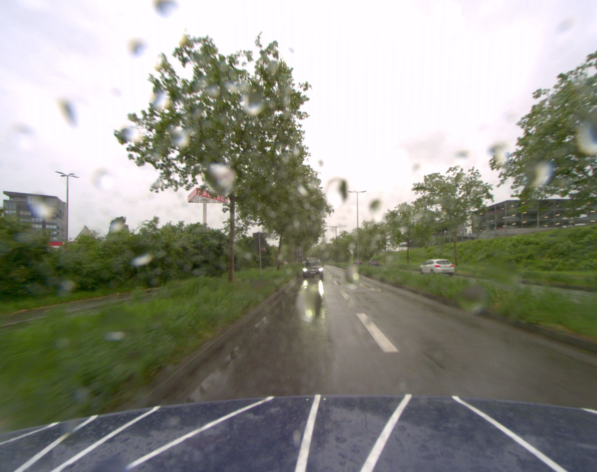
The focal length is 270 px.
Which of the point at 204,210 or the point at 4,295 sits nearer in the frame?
the point at 4,295

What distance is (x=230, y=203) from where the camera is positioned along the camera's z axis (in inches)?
488

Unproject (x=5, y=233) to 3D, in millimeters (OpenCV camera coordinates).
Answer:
(-10784, -14, 10845)

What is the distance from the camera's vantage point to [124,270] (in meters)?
15.3

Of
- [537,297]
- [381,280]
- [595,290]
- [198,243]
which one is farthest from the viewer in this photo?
[198,243]

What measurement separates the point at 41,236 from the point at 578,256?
139ft

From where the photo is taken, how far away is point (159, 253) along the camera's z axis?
637 inches

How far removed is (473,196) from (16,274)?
3240 centimetres

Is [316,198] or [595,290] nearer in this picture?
[595,290]

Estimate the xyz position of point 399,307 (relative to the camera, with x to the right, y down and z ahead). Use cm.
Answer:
(343, 239, 858)

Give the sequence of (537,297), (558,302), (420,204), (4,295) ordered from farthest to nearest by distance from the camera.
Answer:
(420,204) → (4,295) → (537,297) → (558,302)

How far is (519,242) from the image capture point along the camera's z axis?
37.5 metres

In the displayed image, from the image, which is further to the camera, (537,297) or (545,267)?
(545,267)

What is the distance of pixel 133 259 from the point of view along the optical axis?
15.7m

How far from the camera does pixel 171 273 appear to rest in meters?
16.4

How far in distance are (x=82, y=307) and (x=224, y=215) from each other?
21.9 feet

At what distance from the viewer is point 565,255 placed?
27830 millimetres

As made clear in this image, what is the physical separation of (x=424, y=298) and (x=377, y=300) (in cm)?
194

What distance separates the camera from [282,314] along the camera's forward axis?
8.36 metres

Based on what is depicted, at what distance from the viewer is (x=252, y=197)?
12.8 m

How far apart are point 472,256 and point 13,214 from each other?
5715cm

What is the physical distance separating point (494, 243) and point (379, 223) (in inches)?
841

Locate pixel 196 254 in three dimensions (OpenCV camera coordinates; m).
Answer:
(-9.18, 1.79, 25.32)
